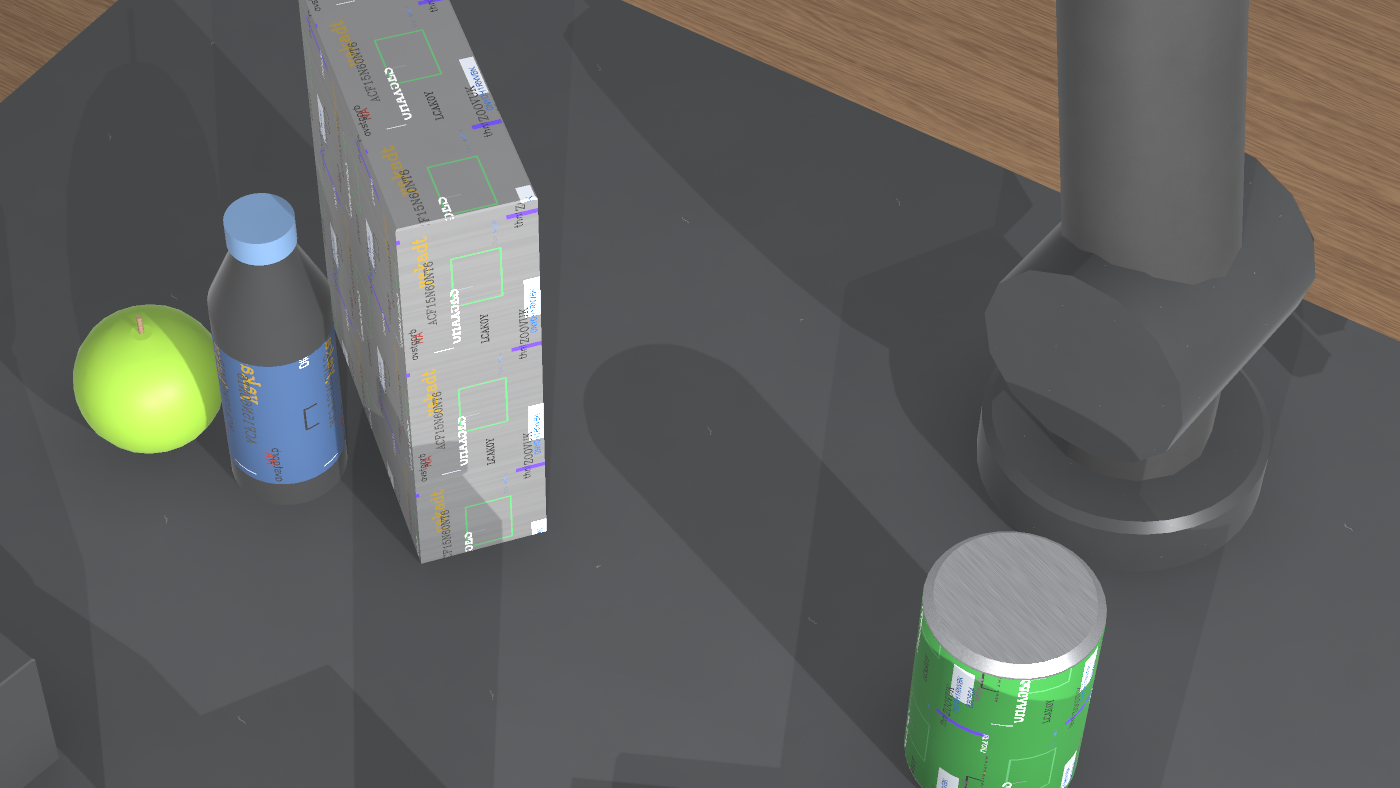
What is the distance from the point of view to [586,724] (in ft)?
4.248

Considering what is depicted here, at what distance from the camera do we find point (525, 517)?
1.350m

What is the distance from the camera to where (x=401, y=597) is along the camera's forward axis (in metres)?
1.337

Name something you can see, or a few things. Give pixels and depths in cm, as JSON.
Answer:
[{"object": "bottle", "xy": [276, 357], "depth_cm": 129.5}]

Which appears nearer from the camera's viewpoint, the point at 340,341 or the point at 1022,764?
the point at 1022,764

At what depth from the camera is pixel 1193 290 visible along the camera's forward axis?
1256 mm

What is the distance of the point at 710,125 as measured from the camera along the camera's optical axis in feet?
5.050

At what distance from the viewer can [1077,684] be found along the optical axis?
120.5cm

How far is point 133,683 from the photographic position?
130.4 centimetres

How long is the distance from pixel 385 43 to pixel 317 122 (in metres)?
0.080

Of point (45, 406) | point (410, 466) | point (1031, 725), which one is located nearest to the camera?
point (1031, 725)

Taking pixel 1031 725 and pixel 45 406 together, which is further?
pixel 45 406

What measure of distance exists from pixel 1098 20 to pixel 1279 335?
328mm

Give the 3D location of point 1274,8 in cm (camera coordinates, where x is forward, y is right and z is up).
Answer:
(302.3, 57.7, 38.7)

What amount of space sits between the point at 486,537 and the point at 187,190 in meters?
0.274

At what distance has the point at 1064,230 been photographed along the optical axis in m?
1.274

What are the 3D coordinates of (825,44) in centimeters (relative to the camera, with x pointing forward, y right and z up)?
(297.4, 12.4, 34.5)

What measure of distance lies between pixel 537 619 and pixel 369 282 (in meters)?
0.168
